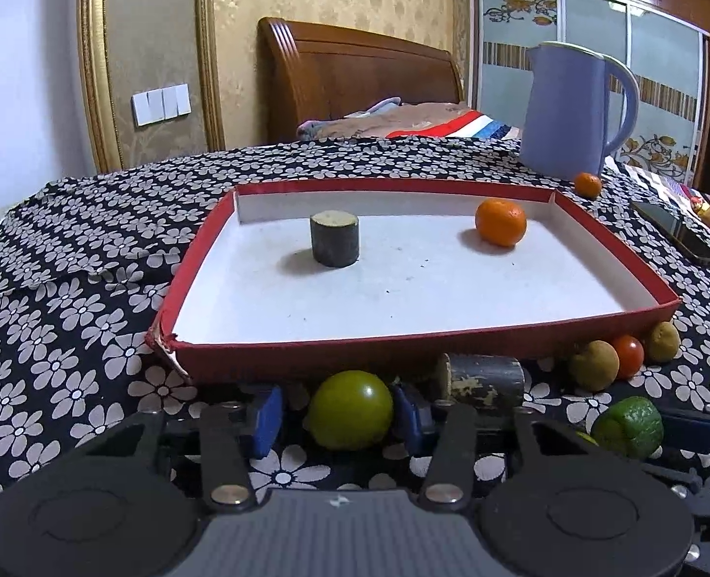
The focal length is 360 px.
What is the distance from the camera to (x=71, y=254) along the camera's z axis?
0.285m

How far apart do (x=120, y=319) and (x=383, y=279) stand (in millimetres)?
179

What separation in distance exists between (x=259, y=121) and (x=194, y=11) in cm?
47.5

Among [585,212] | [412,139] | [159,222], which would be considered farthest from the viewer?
[412,139]

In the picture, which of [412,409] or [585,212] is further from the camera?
[585,212]

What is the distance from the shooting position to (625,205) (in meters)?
0.438

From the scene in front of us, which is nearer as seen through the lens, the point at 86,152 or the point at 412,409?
the point at 412,409

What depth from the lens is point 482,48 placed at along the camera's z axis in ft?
9.523

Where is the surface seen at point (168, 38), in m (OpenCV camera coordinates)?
(-0.494, -0.690, 0.724)

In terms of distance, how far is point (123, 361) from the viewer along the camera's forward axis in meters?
0.174

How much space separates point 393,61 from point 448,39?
3.696ft

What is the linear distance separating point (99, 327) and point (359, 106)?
57.95 inches

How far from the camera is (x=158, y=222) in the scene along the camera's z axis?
0.326m

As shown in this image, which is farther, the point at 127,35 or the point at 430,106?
the point at 430,106

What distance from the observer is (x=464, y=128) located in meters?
1.515

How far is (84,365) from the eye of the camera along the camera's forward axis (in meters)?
0.169

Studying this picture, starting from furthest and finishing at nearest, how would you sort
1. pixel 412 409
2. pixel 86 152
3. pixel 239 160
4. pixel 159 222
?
pixel 86 152
pixel 239 160
pixel 159 222
pixel 412 409

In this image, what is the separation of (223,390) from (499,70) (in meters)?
3.822

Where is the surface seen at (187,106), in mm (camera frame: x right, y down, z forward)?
(-467, -521, 864)

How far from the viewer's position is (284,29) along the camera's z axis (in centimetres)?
102.4

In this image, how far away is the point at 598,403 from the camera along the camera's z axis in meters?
0.151

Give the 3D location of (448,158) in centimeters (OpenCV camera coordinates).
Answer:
(14.7, -20.3, 53.5)

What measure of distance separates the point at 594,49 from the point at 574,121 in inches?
128.68
